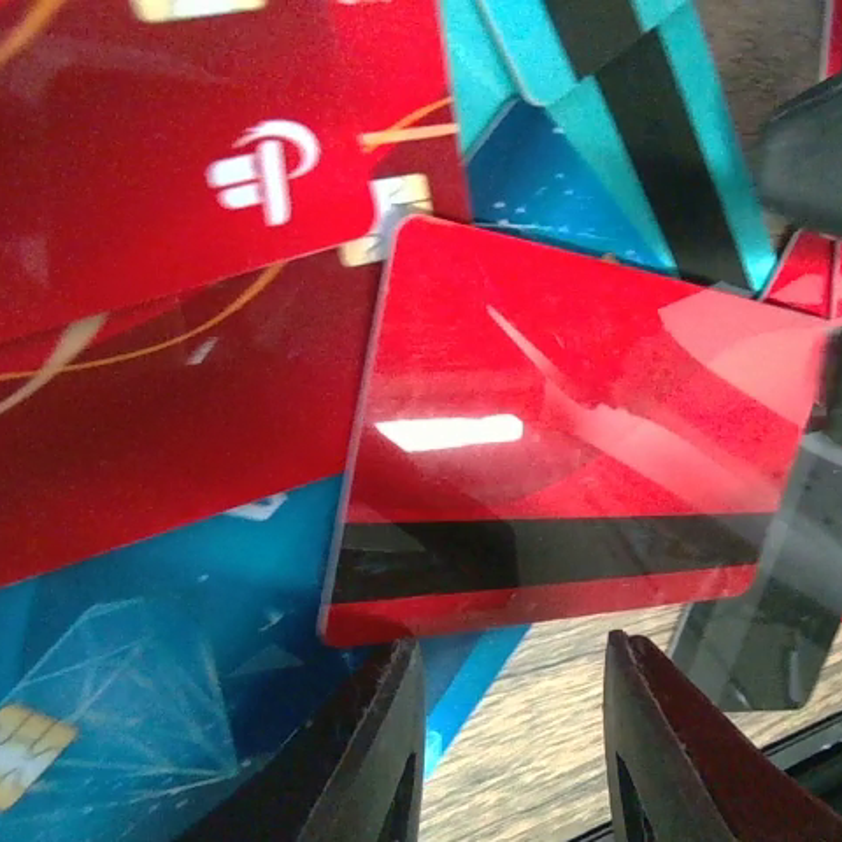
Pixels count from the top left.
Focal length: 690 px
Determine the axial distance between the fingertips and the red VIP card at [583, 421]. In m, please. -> 0.018 m
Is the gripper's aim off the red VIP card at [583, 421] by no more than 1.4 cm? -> no
